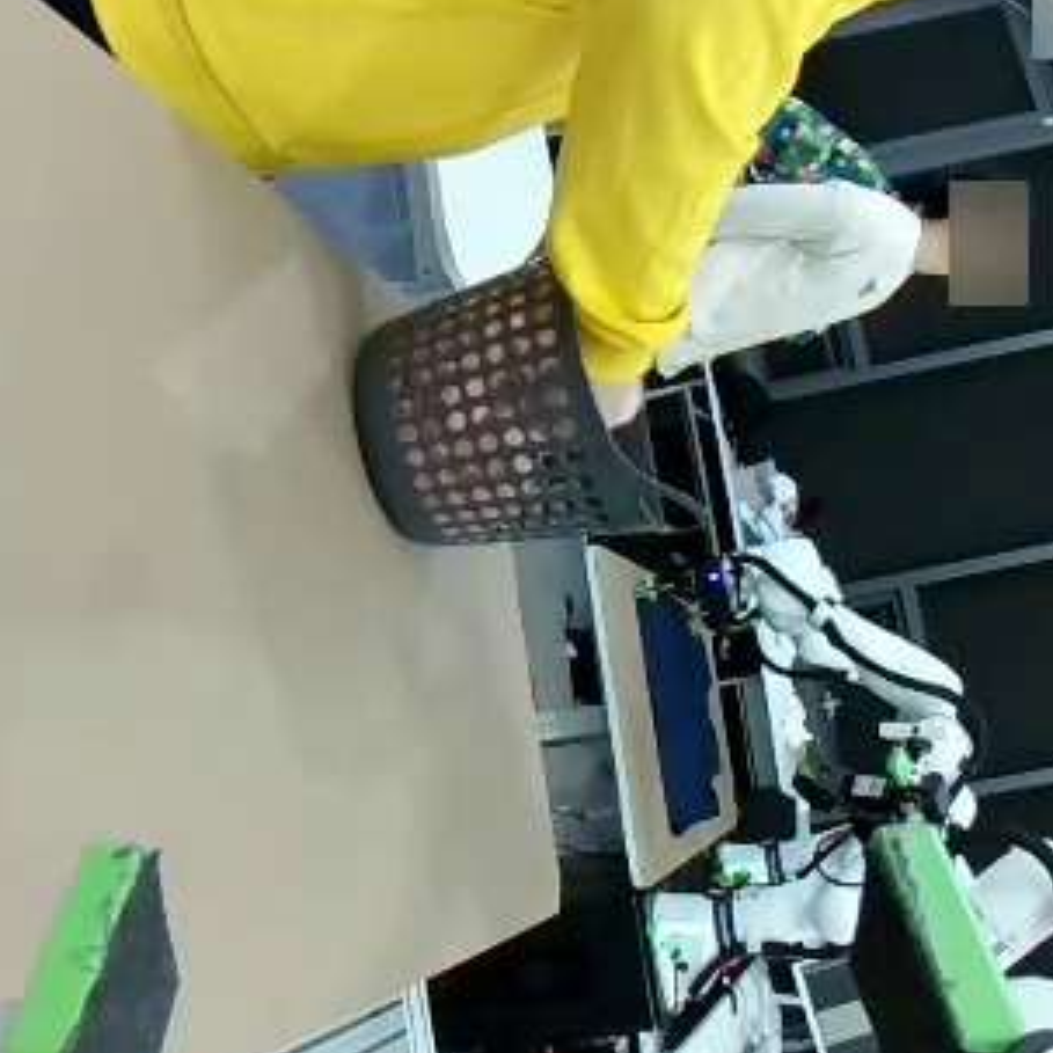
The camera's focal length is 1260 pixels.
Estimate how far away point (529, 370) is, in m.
0.90
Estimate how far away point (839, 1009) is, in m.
2.90
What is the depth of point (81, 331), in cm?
63.2
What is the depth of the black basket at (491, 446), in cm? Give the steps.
True size ~ 19.2 cm
Edge pixels: (441, 303), (534, 535)
Size in the image = sqrt((534 - 441)**2 + (535 - 303)**2) = 250 px
Distance = focal length * true size / size in the image = 1260 * 19.2 / 250 = 96.8 cm
